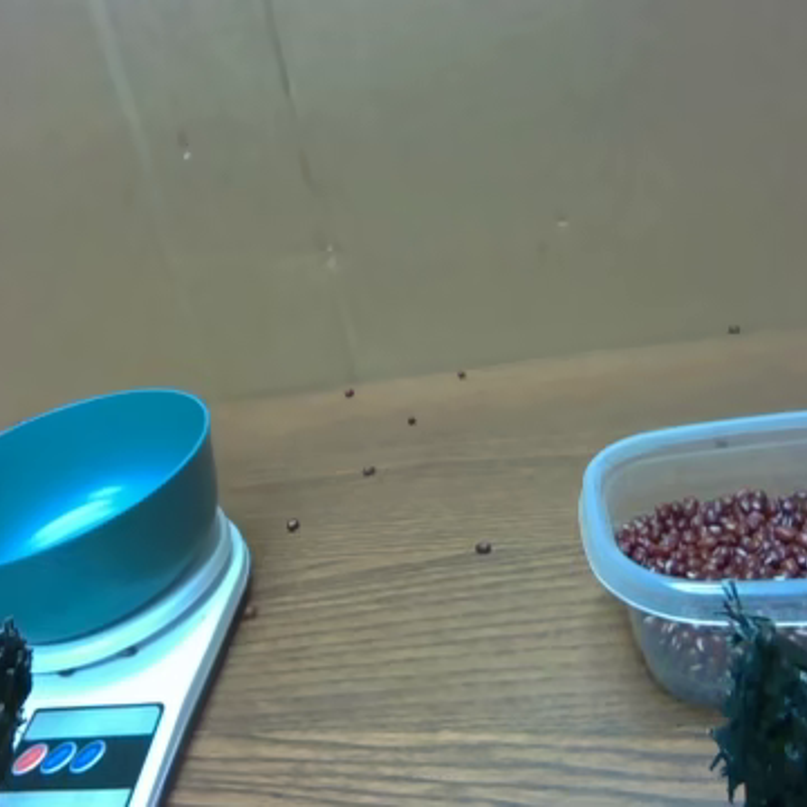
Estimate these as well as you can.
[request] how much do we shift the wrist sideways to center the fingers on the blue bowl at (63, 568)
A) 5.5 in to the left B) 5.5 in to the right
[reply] A
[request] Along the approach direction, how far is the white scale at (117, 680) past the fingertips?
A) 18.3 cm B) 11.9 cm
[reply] A
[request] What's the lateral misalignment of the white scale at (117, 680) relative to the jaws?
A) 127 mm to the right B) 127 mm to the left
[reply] B
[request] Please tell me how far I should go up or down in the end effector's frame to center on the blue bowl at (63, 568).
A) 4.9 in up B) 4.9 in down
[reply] B
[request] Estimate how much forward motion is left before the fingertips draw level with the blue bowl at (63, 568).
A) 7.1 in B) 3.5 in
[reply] A
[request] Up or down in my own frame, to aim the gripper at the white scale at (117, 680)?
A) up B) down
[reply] B
